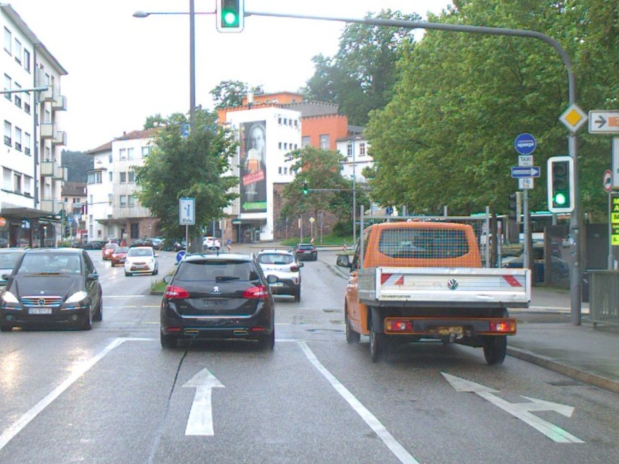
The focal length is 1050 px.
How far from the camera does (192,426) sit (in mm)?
8715

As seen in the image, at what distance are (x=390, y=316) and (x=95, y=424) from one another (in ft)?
18.5

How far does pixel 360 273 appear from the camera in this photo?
16256 millimetres

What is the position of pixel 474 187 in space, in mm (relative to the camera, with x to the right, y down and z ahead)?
(7380, -1904, 47373)

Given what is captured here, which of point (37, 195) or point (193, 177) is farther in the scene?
point (37, 195)

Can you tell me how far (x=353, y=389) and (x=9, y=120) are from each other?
200ft

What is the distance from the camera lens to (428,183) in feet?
152

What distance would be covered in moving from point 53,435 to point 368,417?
2.83 metres

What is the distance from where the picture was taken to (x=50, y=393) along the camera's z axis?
10734 mm

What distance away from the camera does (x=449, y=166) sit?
5347cm

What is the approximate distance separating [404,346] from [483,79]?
27.6 metres

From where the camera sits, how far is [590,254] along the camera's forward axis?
38.6 meters

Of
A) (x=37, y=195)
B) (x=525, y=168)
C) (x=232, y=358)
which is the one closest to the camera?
(x=232, y=358)

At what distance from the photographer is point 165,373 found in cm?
1271

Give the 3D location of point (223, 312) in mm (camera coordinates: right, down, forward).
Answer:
(-1245, 1098, 14976)

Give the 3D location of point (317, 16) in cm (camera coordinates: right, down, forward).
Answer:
(15, -398, 2031)

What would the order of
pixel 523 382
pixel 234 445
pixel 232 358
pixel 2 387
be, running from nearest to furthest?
pixel 234 445
pixel 2 387
pixel 523 382
pixel 232 358

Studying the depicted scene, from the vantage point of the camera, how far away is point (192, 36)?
4154 centimetres

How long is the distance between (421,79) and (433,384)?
41.9 m

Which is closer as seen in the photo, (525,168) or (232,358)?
(232,358)

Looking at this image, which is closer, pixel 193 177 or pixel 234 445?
pixel 234 445

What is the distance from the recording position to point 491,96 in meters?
37.2

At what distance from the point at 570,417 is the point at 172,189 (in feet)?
92.5
